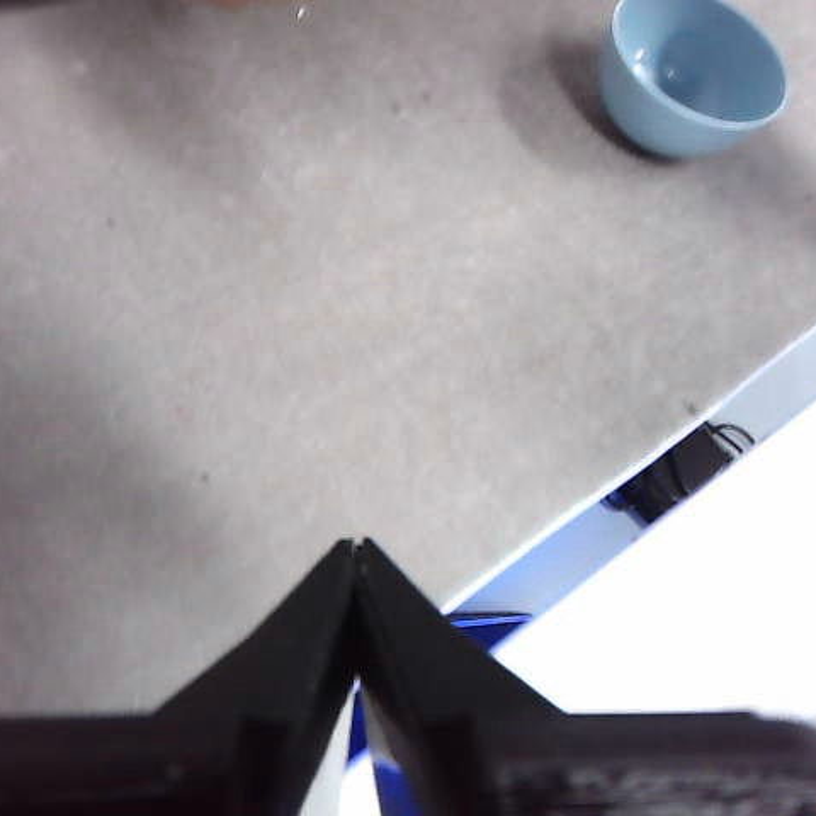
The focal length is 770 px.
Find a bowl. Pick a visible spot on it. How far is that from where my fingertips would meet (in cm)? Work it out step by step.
Where the fingertips would meet: pixel (360, 594), depth: about 12.3 cm
Bowl: pixel (694, 77), depth: about 51.9 cm
Ahead = object depth - fingertip depth = 51.9 - 12.3 = 39.6 cm
Right of the fingertips: about 22.6 cm
Down from the fingertips: about -25.2 cm
Distance = sqrt(ahead^2 + right^2 + down^2) = sqrt(39.6^2 + 22.6^2 + (-25.2)^2) = 52.1 cm
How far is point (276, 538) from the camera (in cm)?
35.6
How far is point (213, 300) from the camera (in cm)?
39.7
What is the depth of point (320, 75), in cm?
47.3
